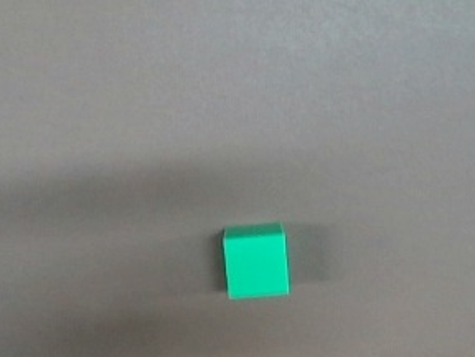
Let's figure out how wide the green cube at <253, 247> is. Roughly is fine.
4 centimeters
